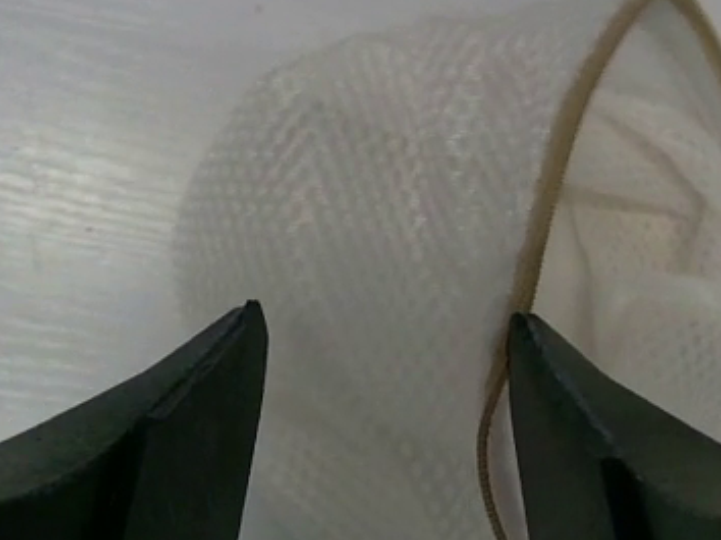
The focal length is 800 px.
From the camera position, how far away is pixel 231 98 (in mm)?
234

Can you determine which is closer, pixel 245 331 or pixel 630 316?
pixel 245 331

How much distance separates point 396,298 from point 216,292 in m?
0.056

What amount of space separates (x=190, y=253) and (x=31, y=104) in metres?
0.059

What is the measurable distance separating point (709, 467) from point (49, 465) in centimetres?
6.4

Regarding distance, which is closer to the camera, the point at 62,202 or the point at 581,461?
the point at 581,461

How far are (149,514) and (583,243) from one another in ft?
0.590

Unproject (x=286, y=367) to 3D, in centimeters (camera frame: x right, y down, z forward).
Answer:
(-1.9, 2.5, 20.7)

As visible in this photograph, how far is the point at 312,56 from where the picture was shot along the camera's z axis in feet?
0.771

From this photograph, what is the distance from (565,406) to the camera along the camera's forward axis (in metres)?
0.098

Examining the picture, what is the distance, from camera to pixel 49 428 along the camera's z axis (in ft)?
0.307

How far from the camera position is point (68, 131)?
0.225 meters

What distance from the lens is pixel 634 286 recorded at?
24.3 centimetres

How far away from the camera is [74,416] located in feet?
0.321

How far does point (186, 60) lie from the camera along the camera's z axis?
0.232 m

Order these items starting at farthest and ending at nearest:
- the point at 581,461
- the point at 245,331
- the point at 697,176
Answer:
the point at 697,176 > the point at 245,331 > the point at 581,461

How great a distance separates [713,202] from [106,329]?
189mm

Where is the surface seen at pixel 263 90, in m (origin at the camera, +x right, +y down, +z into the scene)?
(-0.028, -0.052, 0.230)

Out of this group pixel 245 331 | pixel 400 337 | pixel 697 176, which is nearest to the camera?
pixel 245 331

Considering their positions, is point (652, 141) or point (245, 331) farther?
point (652, 141)

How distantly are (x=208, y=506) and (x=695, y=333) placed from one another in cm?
19.1

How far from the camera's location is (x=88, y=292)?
0.745 ft

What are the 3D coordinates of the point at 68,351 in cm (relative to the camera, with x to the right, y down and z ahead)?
(-8.0, 2.2, 22.6)
